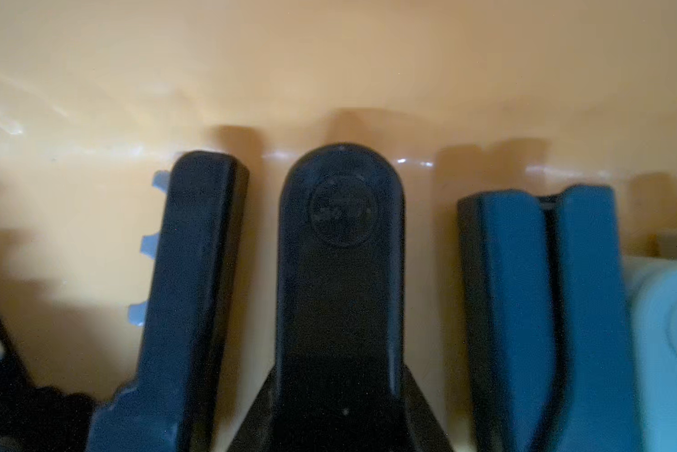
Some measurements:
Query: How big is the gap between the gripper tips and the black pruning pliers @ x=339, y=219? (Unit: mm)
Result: 54
